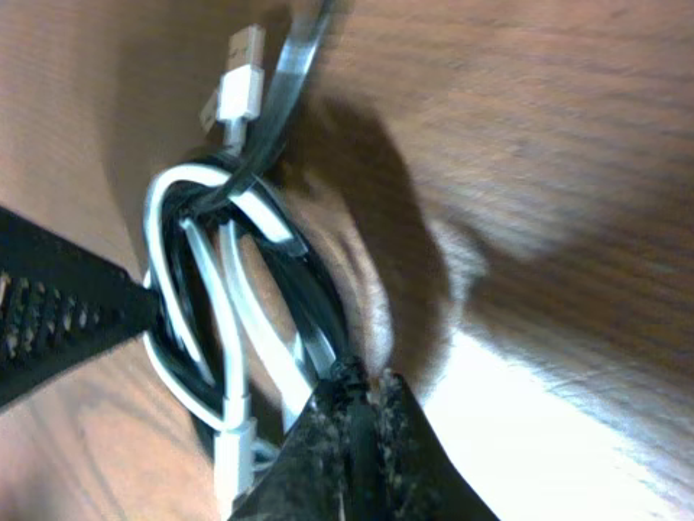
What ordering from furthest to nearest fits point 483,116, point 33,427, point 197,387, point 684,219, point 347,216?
1. point 33,427
2. point 197,387
3. point 347,216
4. point 483,116
5. point 684,219

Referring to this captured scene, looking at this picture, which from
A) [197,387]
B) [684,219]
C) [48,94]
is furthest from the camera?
[48,94]

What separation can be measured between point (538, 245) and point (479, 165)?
2.4cm

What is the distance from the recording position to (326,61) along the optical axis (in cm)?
13.6

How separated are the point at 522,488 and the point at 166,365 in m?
0.12

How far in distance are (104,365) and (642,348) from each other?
0.716 feet

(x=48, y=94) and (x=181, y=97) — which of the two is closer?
(x=181, y=97)

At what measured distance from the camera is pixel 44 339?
137 mm

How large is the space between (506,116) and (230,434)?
0.13 meters

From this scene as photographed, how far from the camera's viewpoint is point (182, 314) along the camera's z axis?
15.8 centimetres

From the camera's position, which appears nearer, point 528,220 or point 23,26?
point 528,220

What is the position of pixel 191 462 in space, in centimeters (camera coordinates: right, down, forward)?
(-6.3, 8.2, 19.2)

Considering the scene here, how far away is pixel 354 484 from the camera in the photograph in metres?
0.07

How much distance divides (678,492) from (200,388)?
134mm

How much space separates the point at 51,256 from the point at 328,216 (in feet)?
0.26

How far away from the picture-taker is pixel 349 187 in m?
0.14

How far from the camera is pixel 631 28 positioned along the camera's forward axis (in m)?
0.09

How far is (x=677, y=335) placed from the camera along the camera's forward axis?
9.4 cm

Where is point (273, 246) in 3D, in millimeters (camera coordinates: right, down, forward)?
(-21, -4, 136)

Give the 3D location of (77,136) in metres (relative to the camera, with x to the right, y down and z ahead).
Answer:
(-0.124, -0.057, 0.215)

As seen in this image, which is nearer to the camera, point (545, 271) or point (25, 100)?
point (545, 271)

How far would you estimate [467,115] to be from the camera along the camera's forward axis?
0.374ft

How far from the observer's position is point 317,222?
0.14 meters
